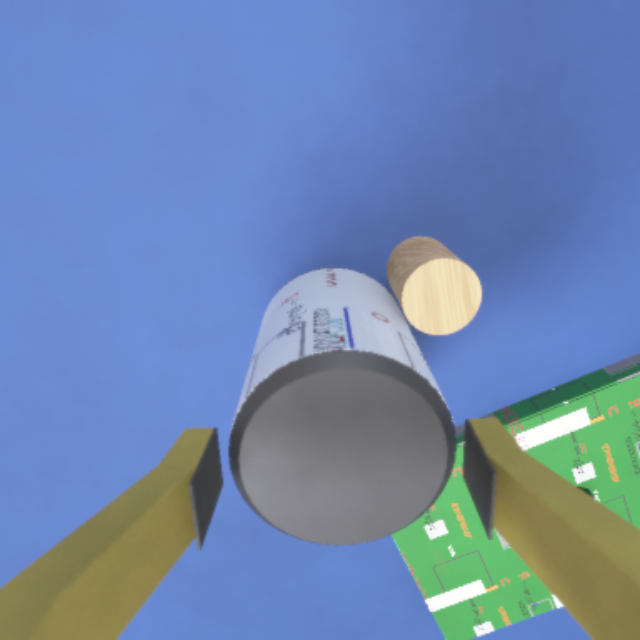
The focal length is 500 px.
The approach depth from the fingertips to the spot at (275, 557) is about 111 mm.
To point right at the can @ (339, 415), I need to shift 1 mm to the left and 15 mm up.
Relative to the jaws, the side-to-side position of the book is 150 mm to the right.
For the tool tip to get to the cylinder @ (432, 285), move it 38 mm to the right, 41 mm up and 57 mm forward.
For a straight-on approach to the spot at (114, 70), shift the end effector 96 mm to the left and 127 mm up.
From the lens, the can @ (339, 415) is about 153 mm away.
